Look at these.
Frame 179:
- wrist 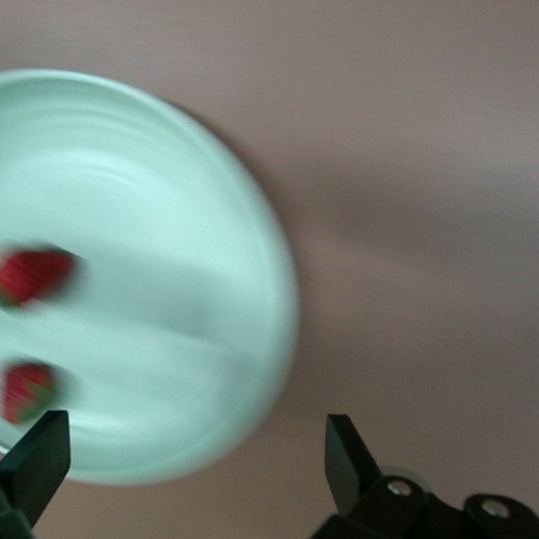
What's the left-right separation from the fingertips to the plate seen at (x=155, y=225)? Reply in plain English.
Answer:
About 0.022 m to the left.
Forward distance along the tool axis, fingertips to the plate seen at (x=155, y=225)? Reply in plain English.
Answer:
0.043 m forward.
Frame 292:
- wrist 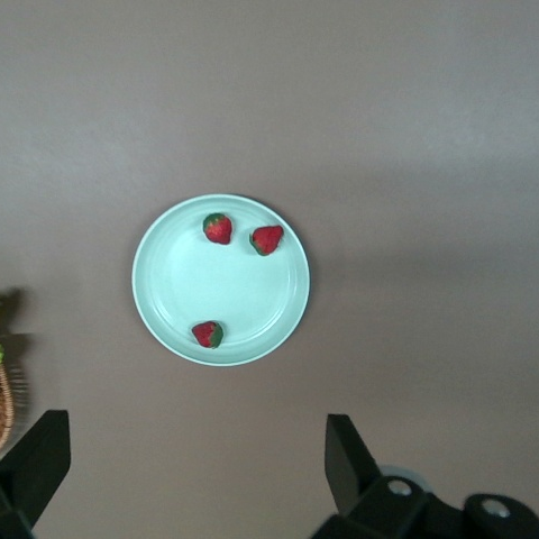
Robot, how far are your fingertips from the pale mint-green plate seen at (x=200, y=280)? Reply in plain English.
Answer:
My estimate: 0.350 m.
